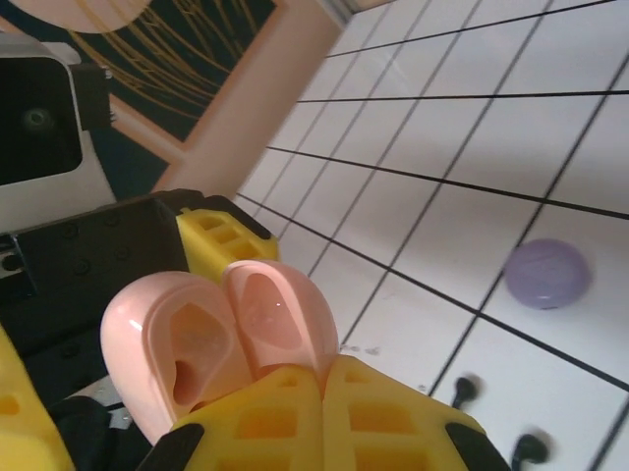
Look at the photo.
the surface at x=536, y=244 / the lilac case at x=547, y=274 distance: 2.5cm
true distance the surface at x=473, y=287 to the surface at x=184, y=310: 26.5cm
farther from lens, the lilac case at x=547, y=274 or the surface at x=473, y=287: The surface at x=473, y=287
